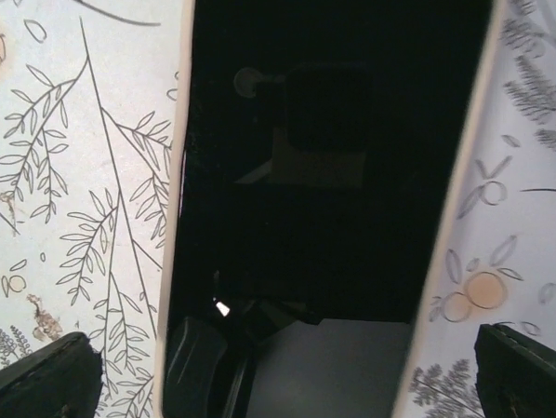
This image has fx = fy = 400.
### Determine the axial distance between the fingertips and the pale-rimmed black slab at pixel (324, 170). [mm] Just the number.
37

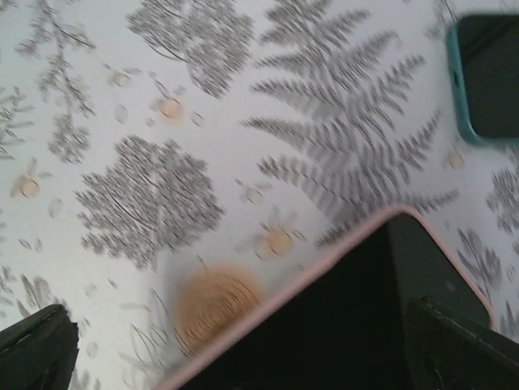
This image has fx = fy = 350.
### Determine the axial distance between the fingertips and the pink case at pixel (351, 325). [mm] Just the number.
42

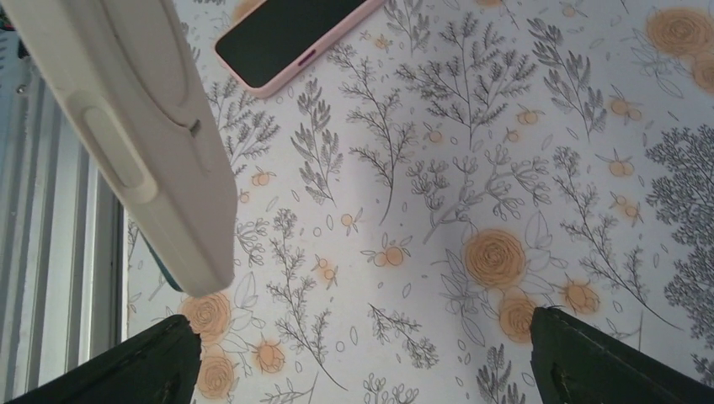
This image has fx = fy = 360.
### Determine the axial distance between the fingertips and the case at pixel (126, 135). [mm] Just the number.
5

